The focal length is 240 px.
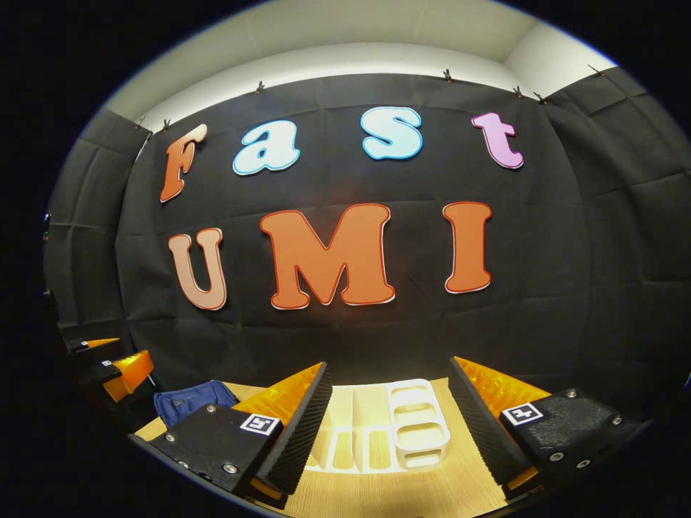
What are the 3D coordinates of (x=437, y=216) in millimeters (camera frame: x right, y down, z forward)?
(297, -161, 712)

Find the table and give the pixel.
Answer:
[420, 496]

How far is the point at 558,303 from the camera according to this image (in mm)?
645

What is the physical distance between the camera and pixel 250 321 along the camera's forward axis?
0.77 m

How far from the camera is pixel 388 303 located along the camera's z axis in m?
0.72

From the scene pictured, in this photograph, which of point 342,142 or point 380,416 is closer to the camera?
point 380,416

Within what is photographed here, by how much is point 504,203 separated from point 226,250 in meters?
1.02

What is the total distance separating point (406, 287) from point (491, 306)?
0.33 meters

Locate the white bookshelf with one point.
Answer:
[392,431]

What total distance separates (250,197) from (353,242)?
41.8 centimetres

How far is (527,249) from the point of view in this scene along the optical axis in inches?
26.53

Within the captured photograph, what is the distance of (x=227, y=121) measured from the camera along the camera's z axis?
799 millimetres

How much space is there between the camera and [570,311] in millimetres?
630

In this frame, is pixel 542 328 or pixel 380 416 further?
pixel 542 328

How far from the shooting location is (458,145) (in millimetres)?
702

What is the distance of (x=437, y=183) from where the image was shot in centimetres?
71.2

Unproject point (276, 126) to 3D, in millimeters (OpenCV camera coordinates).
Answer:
(-297, -596, 775)

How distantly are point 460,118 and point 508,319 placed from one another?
92.0 cm

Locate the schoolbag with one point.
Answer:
(194, 398)
